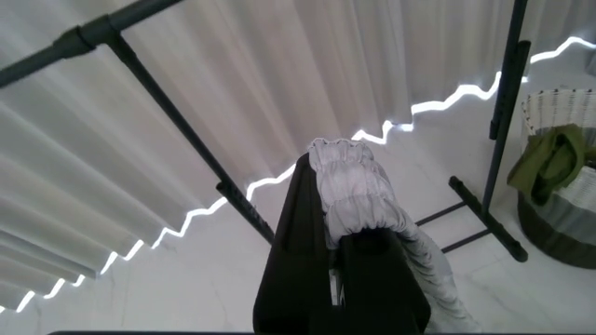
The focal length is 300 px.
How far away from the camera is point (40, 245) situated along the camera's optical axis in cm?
145.2

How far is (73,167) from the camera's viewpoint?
126.3cm

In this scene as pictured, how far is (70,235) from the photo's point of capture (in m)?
1.488

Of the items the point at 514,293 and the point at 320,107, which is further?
the point at 320,107

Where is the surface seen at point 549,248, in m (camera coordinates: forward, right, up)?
(1.006, 0.843, -0.269)

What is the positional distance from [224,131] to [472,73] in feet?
4.145

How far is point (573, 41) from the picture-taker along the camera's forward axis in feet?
5.074

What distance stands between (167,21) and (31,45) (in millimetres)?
424

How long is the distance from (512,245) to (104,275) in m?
1.936

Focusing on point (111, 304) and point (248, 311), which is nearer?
point (248, 311)

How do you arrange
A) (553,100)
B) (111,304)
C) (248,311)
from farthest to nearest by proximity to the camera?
(111,304) → (248,311) → (553,100)

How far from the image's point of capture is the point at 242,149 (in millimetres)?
1460

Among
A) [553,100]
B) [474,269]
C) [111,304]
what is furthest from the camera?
[111,304]

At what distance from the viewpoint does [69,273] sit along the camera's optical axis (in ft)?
5.309

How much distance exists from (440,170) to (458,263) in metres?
0.434

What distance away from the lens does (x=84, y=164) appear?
49.32 inches

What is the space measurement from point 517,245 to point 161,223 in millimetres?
1600

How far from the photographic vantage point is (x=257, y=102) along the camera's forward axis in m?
1.312

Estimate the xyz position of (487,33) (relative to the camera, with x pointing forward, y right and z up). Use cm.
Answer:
(135.0, 85.3, 61.1)

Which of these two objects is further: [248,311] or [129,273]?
[129,273]

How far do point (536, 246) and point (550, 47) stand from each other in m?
1.116

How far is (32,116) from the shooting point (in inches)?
42.99

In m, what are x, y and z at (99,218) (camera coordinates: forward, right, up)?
(1.466, -0.975, -0.244)
